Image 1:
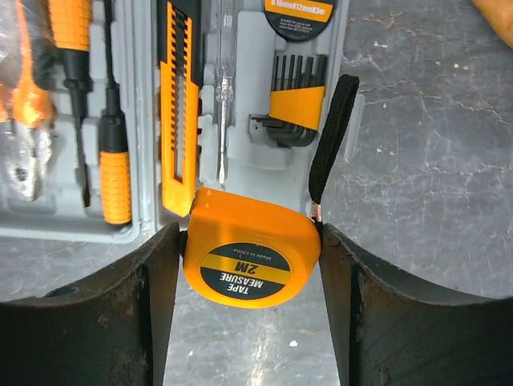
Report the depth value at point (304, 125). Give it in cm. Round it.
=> 22 cm
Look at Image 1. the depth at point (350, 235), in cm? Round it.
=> 26 cm
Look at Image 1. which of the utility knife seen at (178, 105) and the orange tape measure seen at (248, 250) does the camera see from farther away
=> The utility knife
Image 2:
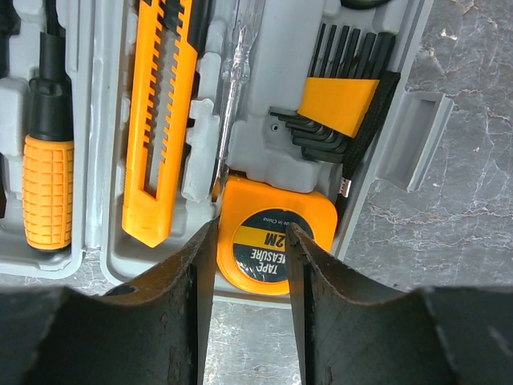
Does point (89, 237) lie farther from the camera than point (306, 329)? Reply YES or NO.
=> YES
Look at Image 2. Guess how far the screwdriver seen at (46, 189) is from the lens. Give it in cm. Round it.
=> 14 cm
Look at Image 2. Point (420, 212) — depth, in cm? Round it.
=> 19 cm
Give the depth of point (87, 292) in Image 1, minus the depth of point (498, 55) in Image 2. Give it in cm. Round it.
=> -9 cm
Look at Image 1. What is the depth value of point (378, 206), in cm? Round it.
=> 25 cm
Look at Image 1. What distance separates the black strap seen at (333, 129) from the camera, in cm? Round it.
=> 12 cm
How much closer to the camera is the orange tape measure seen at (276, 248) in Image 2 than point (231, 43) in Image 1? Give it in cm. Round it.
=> 4 cm
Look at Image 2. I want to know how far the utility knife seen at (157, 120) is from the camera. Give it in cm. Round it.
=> 14 cm
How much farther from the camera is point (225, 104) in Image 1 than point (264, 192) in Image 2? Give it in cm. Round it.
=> 6 cm
